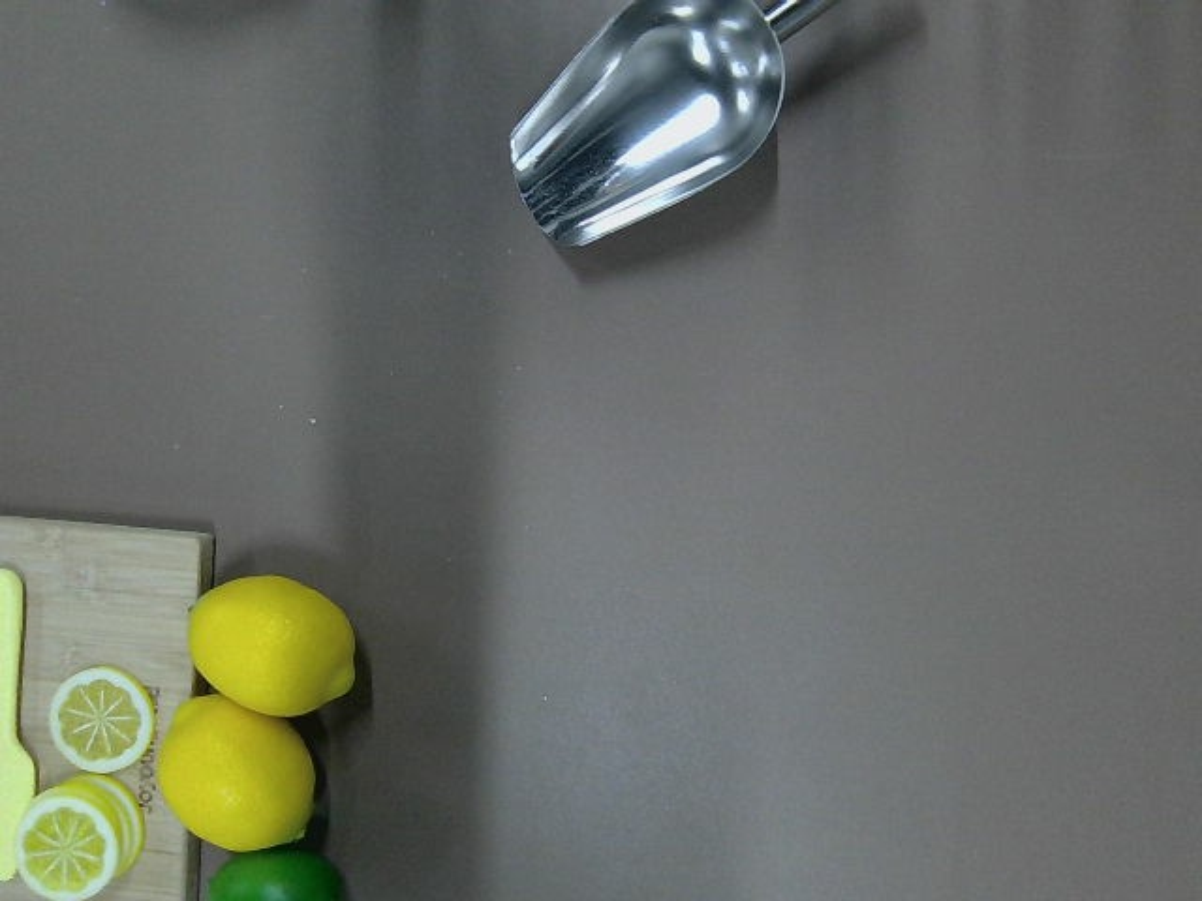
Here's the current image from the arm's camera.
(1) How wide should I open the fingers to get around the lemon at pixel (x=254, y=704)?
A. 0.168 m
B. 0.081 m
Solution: B. 0.081 m
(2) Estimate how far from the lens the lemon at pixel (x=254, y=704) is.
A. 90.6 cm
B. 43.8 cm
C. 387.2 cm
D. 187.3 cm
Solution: B. 43.8 cm
